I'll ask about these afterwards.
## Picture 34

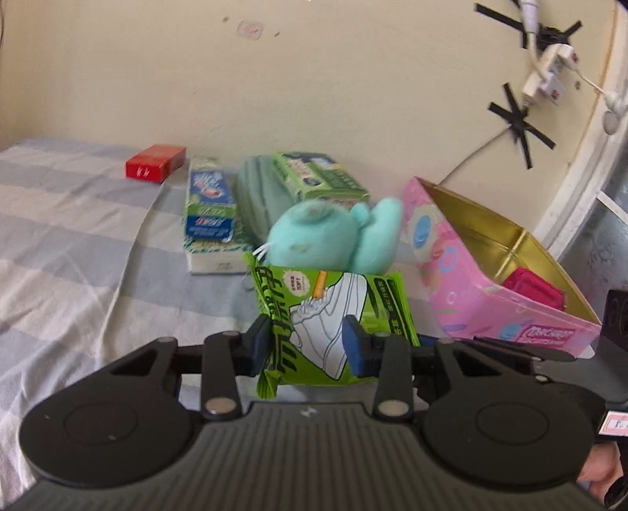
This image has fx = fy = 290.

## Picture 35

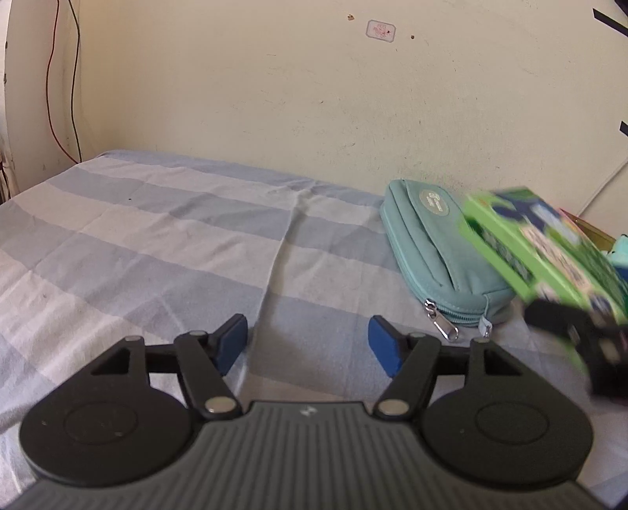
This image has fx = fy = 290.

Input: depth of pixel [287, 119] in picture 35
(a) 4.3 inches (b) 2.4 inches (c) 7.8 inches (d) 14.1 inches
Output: d
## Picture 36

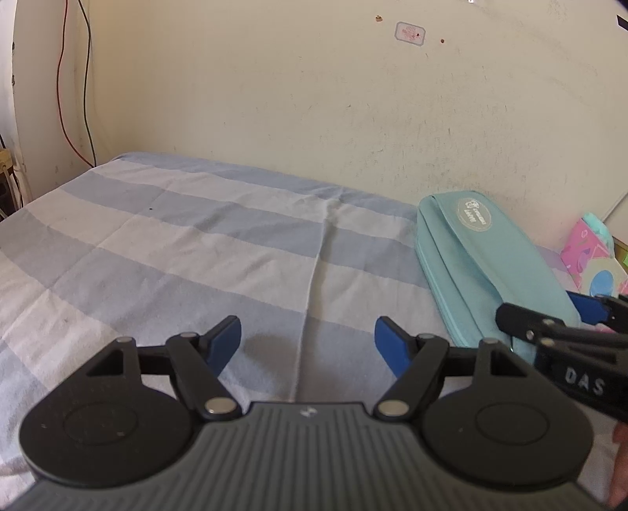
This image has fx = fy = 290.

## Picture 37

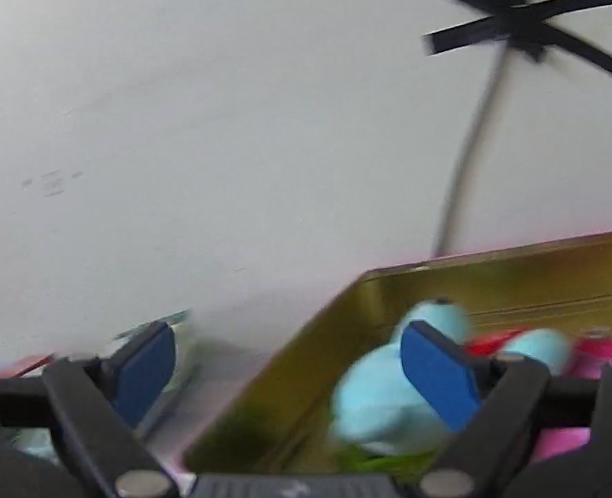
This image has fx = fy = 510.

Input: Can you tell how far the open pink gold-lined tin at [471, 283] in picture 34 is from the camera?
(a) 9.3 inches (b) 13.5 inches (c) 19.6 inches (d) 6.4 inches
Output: a
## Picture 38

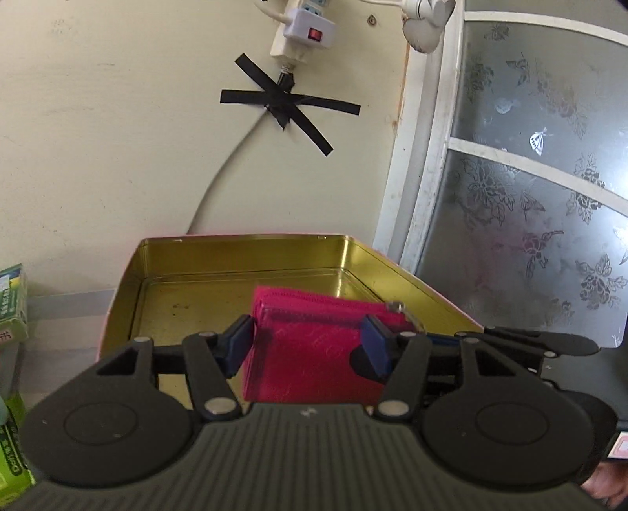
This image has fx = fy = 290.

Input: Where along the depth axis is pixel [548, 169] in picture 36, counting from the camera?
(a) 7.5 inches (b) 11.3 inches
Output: b
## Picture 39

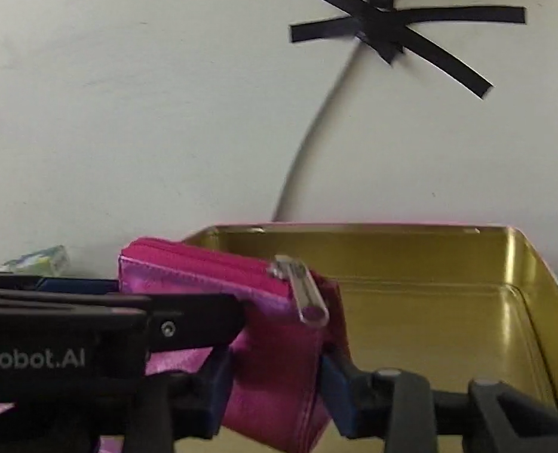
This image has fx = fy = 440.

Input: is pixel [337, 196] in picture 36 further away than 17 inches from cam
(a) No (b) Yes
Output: a
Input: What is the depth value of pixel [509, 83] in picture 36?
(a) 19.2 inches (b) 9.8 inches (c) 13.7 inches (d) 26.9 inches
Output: b
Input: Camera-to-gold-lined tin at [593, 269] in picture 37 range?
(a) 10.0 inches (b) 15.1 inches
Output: b
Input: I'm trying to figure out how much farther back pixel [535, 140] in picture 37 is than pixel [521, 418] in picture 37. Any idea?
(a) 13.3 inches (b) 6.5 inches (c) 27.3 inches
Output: a
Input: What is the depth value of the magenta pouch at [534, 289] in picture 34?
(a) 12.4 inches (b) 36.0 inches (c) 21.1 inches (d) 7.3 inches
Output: a
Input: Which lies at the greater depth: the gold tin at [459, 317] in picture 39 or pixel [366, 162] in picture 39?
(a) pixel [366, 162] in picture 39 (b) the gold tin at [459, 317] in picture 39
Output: a
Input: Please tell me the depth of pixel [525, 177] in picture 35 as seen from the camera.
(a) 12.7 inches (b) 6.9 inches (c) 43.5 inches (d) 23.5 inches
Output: a
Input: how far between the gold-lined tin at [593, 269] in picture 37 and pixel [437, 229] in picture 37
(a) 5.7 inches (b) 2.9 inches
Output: a
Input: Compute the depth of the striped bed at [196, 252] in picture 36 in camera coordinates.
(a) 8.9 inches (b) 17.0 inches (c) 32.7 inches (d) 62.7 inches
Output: a
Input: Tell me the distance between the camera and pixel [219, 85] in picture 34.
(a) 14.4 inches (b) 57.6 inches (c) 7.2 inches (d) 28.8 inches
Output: a
